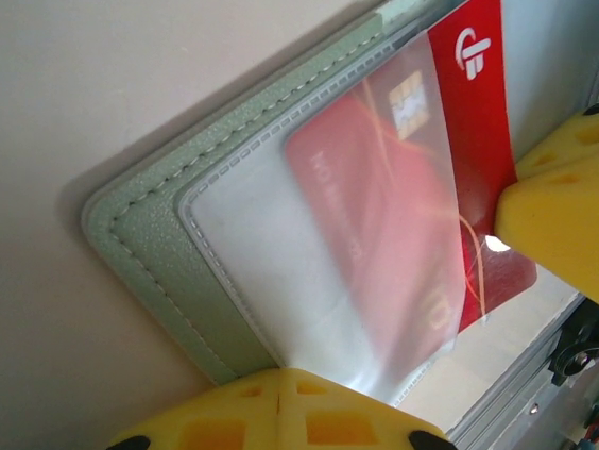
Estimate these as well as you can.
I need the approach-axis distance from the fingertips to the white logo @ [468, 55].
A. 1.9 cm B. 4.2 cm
A
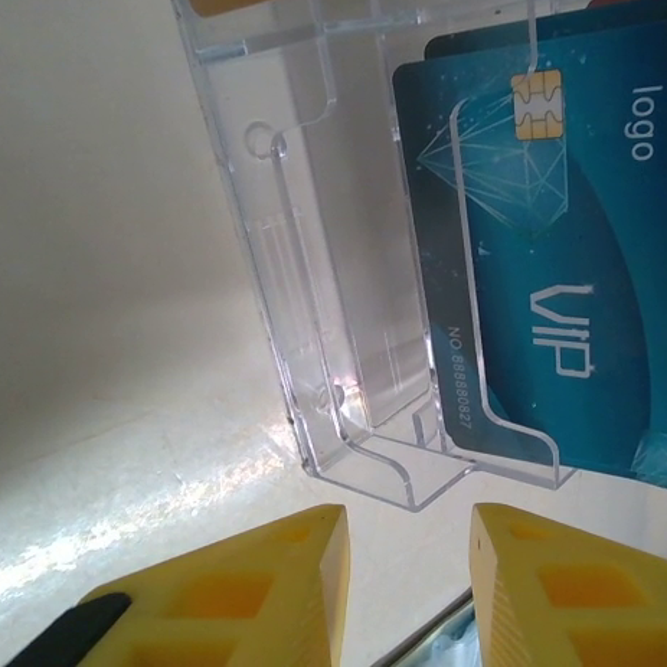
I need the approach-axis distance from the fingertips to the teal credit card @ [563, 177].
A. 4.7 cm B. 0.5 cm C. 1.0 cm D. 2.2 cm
D
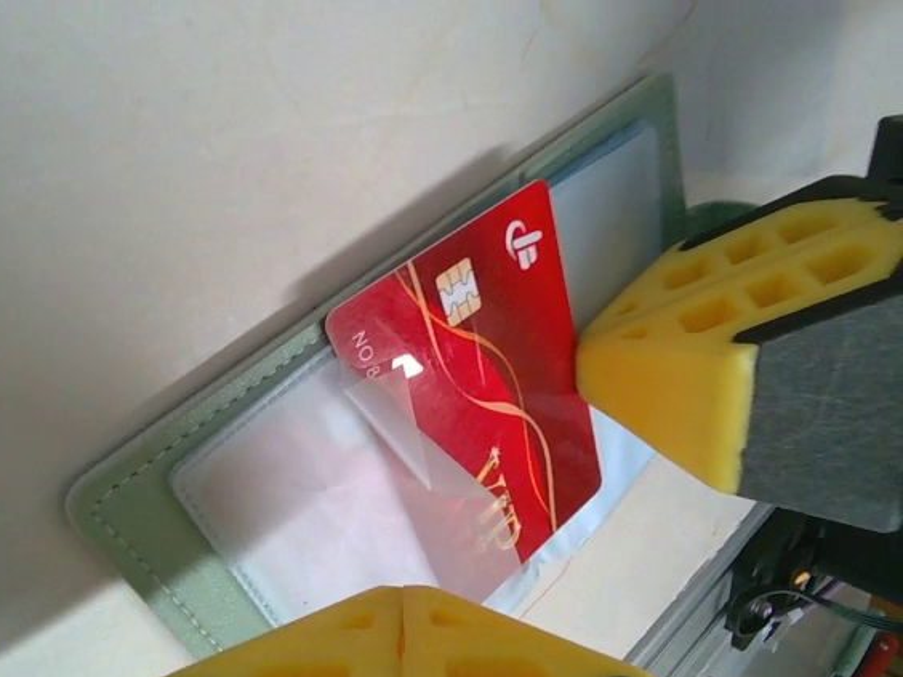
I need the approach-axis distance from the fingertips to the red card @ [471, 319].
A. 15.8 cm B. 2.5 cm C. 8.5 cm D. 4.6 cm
D
